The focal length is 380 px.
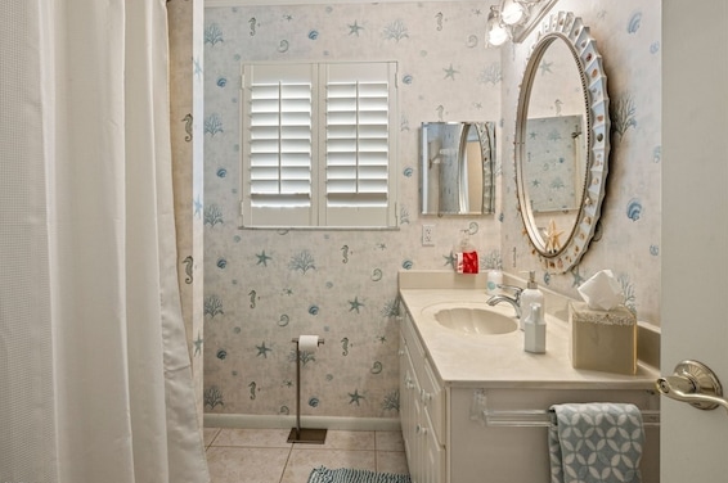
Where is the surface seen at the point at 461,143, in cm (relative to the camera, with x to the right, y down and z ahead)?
(56, -57, 223)

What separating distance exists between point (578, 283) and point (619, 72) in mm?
733

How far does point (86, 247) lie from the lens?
102cm

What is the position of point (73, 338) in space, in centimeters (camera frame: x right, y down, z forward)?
(-78, 26, 101)

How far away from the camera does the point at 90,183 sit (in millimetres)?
1016

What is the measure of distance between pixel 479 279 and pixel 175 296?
1.62 metres

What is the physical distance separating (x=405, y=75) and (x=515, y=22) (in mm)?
653

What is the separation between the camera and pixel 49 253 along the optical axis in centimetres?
86

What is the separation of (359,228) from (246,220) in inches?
26.7

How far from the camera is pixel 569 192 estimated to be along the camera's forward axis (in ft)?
4.87

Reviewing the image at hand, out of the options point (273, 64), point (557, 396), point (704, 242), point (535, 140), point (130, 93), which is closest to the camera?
point (704, 242)

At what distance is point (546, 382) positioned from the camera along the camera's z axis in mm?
976

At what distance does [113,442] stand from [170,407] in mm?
292

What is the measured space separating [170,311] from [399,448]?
1.48 m

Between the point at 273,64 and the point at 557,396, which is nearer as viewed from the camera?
the point at 557,396

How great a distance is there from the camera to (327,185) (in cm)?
224

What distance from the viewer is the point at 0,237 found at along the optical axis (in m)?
0.76

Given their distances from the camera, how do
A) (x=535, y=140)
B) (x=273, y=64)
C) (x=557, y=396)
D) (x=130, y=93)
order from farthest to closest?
(x=273, y=64)
(x=535, y=140)
(x=130, y=93)
(x=557, y=396)

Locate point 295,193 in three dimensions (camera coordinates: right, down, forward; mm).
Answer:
(-411, -288, 2250)

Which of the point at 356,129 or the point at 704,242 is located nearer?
the point at 704,242

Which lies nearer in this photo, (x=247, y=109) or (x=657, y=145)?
(x=657, y=145)

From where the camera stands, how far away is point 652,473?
984mm

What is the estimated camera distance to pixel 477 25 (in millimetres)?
2225
